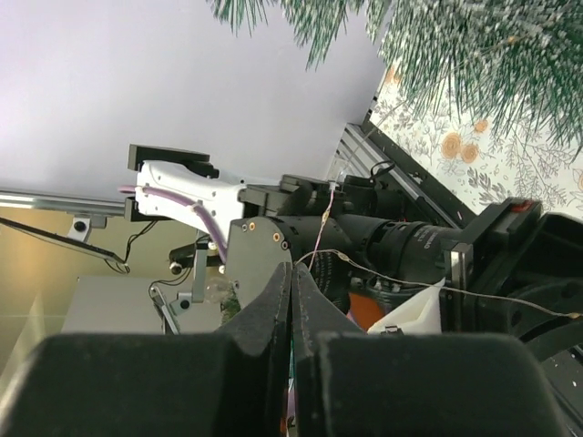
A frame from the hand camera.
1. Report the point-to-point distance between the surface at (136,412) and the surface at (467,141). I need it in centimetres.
About 56.8 cm apart.
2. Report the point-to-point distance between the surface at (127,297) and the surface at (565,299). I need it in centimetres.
About 264.1 cm apart.
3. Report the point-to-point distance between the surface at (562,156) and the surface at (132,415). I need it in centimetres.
About 48.2 cm apart.
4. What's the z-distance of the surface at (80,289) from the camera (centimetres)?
The surface at (80,289) sits about 244.2 cm away.
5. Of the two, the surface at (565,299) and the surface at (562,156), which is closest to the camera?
The surface at (565,299) is nearer.
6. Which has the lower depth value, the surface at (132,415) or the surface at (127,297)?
The nearer one is the surface at (132,415).
